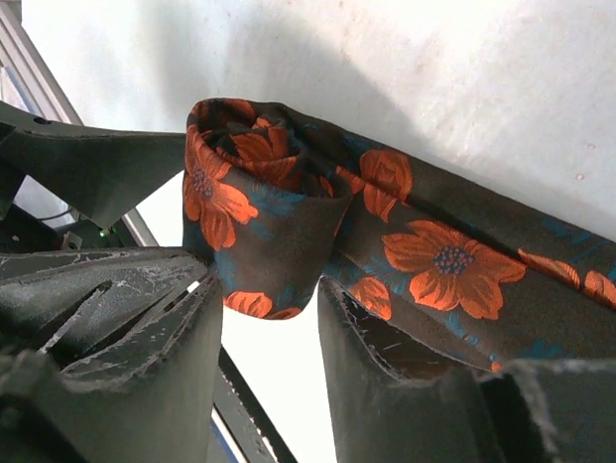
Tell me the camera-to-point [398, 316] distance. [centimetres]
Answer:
around 16.8 centimeters
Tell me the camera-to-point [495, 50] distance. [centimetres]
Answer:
around 12.8 centimeters
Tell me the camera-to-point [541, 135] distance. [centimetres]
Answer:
around 12.6 centimeters
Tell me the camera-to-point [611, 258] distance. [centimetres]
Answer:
around 11.9 centimeters
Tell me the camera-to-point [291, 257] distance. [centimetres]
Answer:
around 15.4 centimeters
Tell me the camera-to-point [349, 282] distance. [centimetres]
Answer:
around 18.3 centimeters
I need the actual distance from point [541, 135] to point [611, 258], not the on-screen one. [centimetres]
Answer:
around 3.8 centimeters
